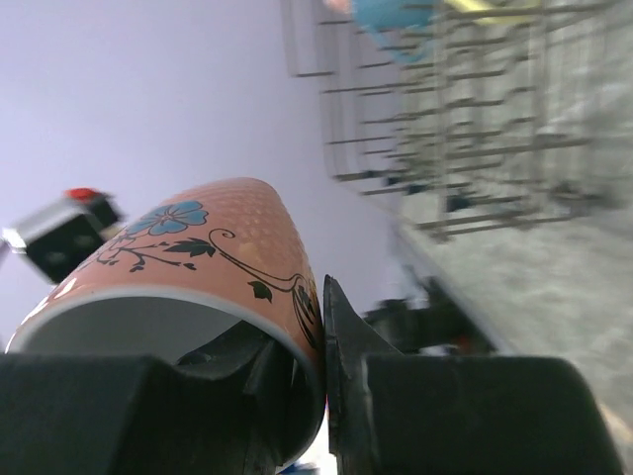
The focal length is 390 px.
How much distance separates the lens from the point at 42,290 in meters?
0.809

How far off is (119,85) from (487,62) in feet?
1.929

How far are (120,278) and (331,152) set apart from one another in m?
0.712

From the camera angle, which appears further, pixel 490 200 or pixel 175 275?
pixel 490 200

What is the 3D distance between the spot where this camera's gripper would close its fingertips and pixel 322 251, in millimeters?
712

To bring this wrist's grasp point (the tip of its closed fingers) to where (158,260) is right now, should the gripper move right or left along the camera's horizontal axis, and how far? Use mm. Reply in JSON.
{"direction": "left", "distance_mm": 34}

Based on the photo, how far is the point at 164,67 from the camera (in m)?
0.666

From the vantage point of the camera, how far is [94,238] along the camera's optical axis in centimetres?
24.8

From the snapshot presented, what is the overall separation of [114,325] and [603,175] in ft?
1.239

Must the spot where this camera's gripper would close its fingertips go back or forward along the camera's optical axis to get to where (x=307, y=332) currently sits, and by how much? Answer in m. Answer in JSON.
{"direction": "back", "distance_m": 0.047}

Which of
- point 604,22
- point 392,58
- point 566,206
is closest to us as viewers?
point 604,22

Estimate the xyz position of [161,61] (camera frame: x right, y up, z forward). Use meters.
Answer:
(-0.278, 0.298, 0.662)

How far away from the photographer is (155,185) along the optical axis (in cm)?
74.4

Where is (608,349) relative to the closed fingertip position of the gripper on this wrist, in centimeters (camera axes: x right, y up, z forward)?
(26.2, -8.4, 19.7)

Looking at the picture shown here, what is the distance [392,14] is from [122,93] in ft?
1.587

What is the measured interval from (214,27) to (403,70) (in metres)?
0.346

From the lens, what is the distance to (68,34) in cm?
62.3

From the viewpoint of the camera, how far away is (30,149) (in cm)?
68.3

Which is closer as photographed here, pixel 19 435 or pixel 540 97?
pixel 19 435

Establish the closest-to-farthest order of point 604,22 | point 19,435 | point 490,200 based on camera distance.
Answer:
point 19,435 < point 604,22 < point 490,200

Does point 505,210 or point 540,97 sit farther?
point 505,210

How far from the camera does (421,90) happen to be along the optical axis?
0.658m

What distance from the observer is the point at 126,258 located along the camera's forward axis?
9.3 cm

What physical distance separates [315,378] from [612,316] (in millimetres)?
352

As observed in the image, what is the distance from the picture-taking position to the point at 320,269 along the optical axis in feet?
2.884

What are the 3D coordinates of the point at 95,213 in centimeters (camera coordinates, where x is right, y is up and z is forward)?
(-14.4, 1.4, 24.3)

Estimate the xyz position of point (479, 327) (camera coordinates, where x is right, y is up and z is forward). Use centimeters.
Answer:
(22.6, -13.3, 56.3)
